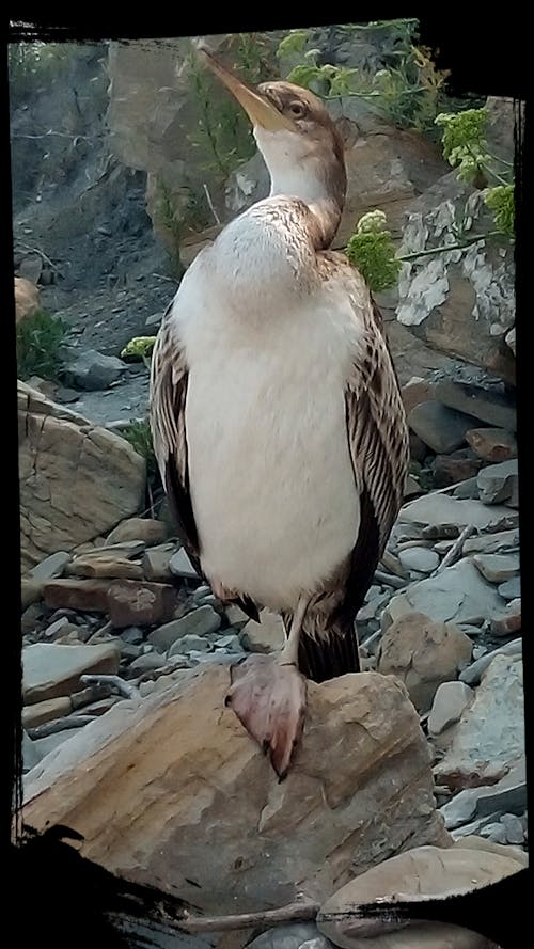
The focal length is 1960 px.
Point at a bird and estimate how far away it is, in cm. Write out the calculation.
Pixel: (283, 415)
Opposite edges: (272, 84), (283, 778)
Span in the image = √((283 − 272)² + (778 − 84)²) = 694 px
Real span ≈ 59.3 cm
Distance from the camera = focal length × real span / span in the image = 1960 × 59.3 / 694 = 167.5 cm
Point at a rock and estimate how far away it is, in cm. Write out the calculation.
Pixel: (237, 771)
Opposite edges: (26, 803), (429, 784)
Span in the image = √((429 − 26)² + (803 − 784)²) = 403 px
Real span ≈ 34.7 cm
Distance from the camera = focal length × real span / span in the image = 1960 × 34.7 / 403 = 168.8 cm
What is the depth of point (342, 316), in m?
1.658
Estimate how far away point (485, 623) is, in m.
1.720
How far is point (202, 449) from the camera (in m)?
1.677
